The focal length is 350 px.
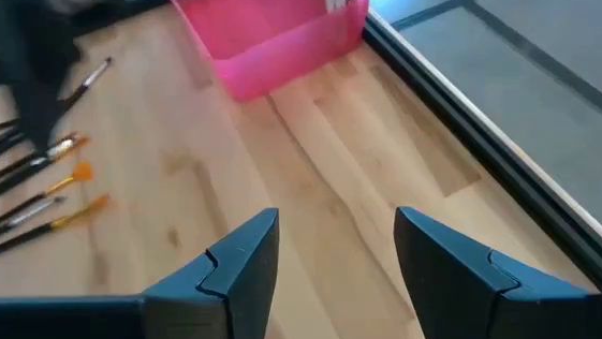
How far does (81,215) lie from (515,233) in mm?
390

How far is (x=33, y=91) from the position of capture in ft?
0.58

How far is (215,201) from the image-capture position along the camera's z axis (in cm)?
32.8

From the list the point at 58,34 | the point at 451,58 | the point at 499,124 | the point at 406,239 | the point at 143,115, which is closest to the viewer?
the point at 406,239

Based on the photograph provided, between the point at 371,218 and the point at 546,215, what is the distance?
135mm

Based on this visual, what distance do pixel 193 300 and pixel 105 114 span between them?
16.62 inches

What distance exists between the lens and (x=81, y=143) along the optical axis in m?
0.39

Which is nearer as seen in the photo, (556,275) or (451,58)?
(556,275)

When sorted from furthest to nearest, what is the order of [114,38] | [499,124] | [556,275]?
[499,124] → [114,38] → [556,275]

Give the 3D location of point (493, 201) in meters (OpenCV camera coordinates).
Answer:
(0.163, 0.027, 0.290)

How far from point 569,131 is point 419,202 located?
132.7cm

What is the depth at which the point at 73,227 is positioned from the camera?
0.33m

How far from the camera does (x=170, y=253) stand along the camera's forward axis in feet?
1.01

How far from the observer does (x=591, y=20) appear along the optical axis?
1531mm

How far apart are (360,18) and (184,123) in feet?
0.73

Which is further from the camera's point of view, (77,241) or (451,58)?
(451,58)

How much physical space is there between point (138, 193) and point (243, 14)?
0.28 m

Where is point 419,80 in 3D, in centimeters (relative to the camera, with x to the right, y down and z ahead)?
(12.2, -9.1, 35.3)

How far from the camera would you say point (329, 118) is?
0.36 meters

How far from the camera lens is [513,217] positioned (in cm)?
28.1

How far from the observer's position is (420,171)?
0.32 m

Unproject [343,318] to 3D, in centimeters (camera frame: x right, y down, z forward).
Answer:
(3.2, 11.1, 26.0)
